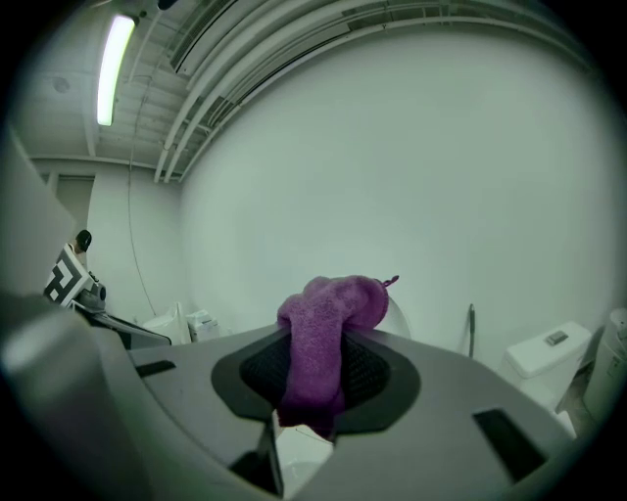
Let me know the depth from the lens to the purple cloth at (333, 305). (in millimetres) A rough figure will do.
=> 97 millimeters
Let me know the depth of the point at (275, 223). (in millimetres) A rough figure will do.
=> 893 millimeters
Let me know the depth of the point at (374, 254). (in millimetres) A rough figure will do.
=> 631 millimeters
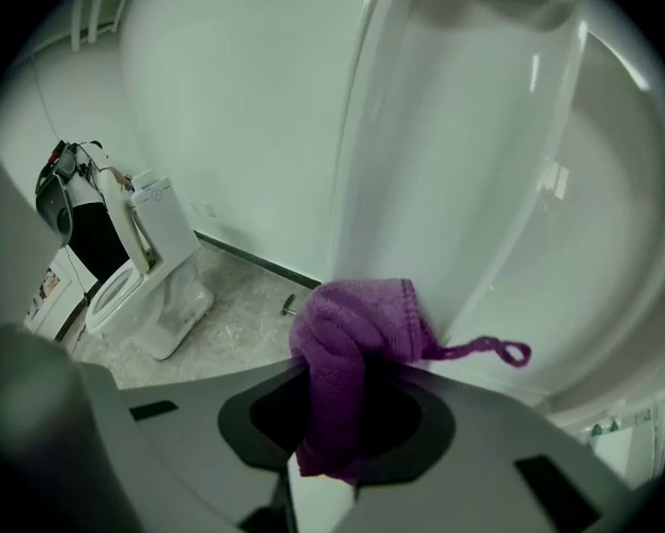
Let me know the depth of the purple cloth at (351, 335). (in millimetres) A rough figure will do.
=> 93 millimeters
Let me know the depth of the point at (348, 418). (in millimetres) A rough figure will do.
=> 75 millimeters
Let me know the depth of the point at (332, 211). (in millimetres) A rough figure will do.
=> 553 millimeters
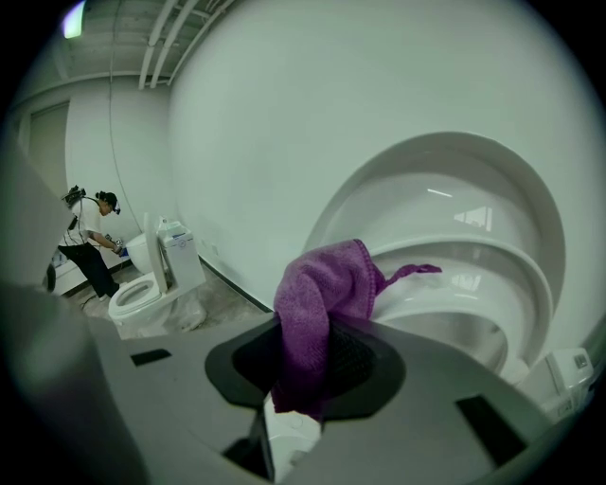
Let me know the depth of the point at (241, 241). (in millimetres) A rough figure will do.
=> 872 millimeters
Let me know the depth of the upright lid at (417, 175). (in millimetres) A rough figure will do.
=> 121 millimeters
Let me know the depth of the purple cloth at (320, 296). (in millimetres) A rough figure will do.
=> 95 millimeters
